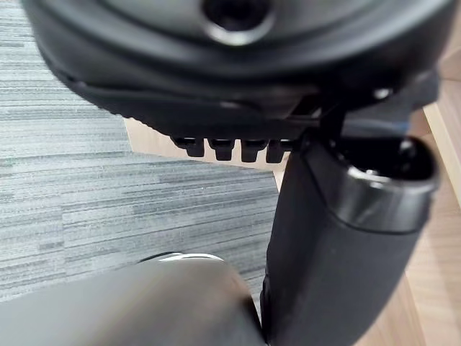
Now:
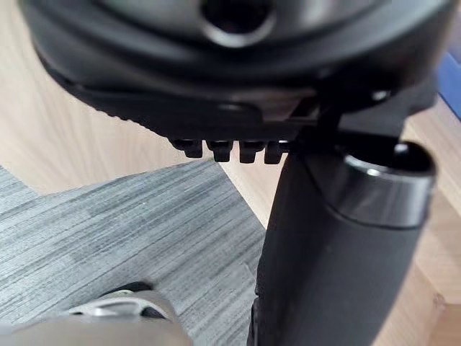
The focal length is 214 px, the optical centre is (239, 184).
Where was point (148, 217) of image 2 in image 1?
[201, 201]
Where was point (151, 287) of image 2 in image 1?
hidden
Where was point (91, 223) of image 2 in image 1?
[157, 187]
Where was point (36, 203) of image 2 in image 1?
[124, 155]
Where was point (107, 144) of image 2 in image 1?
hidden
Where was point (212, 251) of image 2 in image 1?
[241, 253]
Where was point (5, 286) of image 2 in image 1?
[77, 210]
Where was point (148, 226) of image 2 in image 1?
[198, 208]
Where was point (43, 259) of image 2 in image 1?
[113, 201]
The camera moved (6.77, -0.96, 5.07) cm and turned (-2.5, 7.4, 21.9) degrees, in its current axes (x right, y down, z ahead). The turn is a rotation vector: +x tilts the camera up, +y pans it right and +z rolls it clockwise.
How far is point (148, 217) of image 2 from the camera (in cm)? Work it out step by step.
Same point in image 1: (201, 201)
Lens distortion: small
With the camera's turn undone = (201, 201) rotated by (2.5, -7.4, -21.9) degrees = (180, 211)
Shift in x = 180 − 148 = 32 px
Pixels from centre = 180 − 239 = -59 px
Depth = (focal length × move right − pixels from centre × move ahead) / shift = (214 × 6.77 − (-59) × 5.07) / 32 = (1448.78 − (-299.13)) / 32 = 1747.91 / 32 = 54.6 cm
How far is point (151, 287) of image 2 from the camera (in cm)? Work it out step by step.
Same point in image 1: hidden, so can't triangulate
Depth ≈ 50.8 cm
